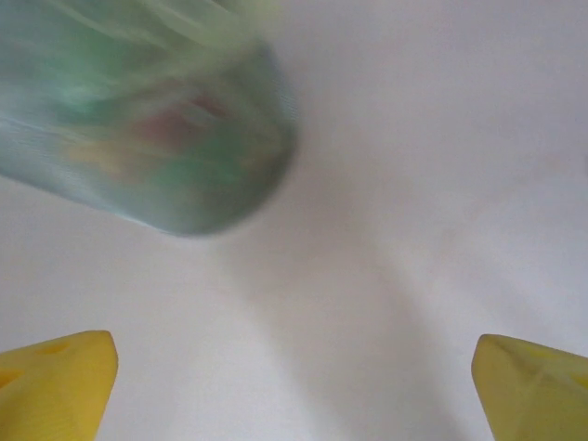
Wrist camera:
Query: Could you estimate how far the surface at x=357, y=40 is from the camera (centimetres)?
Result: 40.2 centimetres
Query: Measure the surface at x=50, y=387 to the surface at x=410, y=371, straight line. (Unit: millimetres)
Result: 272 millimetres
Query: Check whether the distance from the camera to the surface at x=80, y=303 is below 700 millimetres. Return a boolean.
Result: True
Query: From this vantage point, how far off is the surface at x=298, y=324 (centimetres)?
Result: 32.3 centimetres
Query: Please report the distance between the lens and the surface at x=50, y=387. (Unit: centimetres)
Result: 6.9 centimetres
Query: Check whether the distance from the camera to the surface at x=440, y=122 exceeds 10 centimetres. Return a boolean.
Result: True
